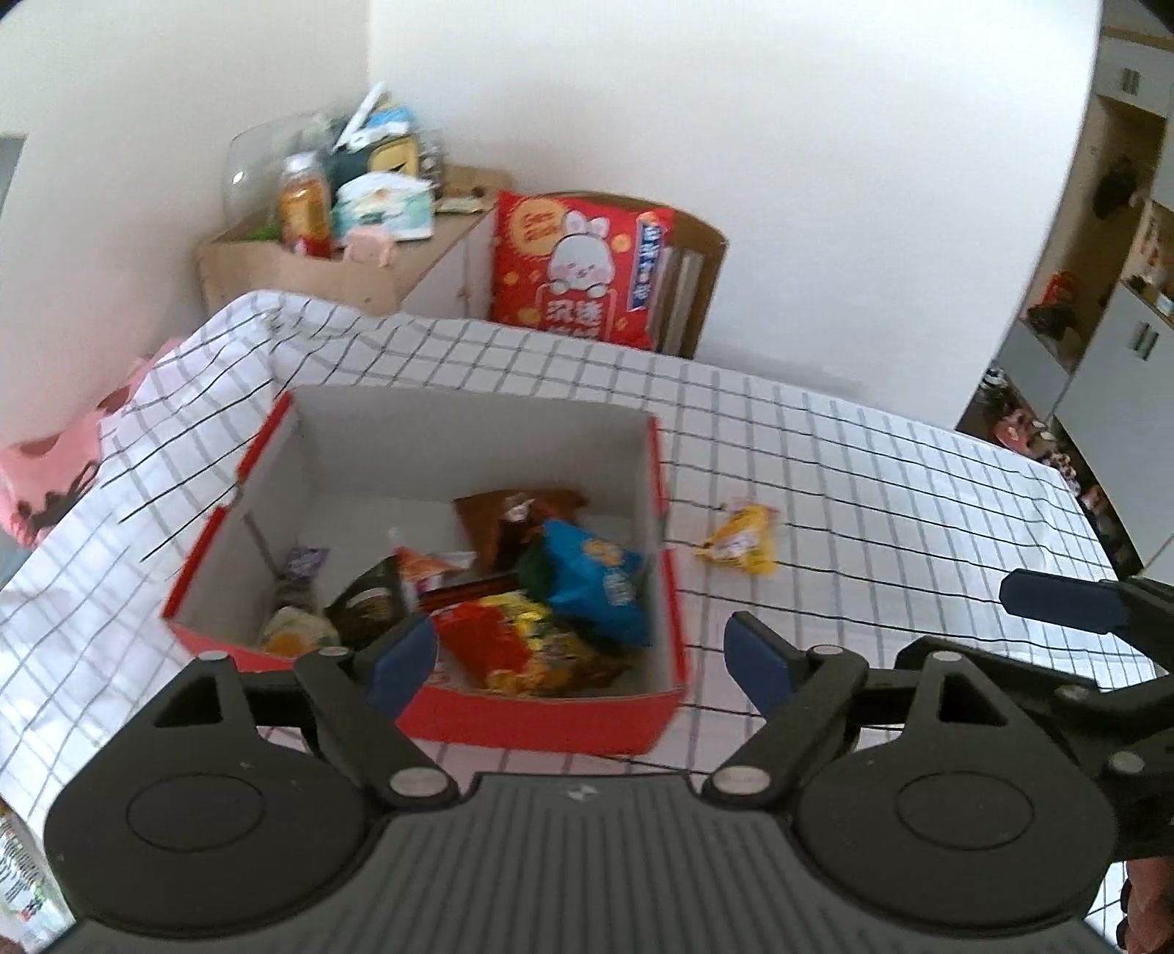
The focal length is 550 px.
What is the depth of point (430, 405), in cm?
38.1
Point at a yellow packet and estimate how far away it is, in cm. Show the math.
Pixel: (743, 544)
Edge pixels: (733, 565), (751, 503)
Apparent size = √((751 - 733)² + (565 - 503)²) = 65 px
True size ≈ 5.1 cm
Depth = focal length × true size / apparent size = 550 × 5.1 / 65 = 43.2 cm
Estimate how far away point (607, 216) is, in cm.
98.4
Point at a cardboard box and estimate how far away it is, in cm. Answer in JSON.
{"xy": [344, 465], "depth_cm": 41.1}
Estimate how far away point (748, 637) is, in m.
0.126
